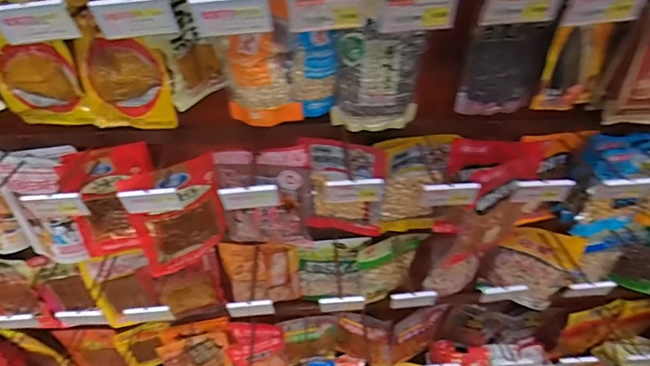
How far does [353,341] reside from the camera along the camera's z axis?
1.365 meters

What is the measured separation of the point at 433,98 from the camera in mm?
783

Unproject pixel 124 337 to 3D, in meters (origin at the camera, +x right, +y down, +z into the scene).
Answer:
(-0.535, 0.412, 1.161)

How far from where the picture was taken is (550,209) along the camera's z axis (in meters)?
1.002

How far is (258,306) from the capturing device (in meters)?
0.825

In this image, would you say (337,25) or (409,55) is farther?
(409,55)

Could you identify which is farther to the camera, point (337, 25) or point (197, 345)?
point (197, 345)

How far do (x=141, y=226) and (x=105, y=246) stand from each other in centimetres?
16.7

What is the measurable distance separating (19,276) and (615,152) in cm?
131.8

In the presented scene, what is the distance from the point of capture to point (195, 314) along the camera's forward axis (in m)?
1.161

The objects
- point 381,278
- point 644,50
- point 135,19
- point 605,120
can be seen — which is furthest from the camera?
point 381,278

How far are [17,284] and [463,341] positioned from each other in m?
1.244

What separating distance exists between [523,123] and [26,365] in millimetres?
1463

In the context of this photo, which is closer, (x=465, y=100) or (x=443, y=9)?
(x=443, y=9)

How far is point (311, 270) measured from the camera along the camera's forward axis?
1.063m

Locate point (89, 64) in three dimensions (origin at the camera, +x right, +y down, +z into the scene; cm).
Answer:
(-36.4, -18.4, 67.2)

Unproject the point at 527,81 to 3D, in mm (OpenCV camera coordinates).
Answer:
(354, -177, 761)

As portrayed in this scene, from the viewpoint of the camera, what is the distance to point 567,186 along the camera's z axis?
26.27 inches

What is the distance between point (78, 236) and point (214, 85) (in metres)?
0.421

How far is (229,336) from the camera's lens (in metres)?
1.192

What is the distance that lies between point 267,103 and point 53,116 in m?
0.370

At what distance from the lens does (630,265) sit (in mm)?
1149

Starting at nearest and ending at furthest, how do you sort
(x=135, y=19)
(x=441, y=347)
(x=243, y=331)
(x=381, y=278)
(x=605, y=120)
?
(x=135, y=19), (x=605, y=120), (x=381, y=278), (x=243, y=331), (x=441, y=347)
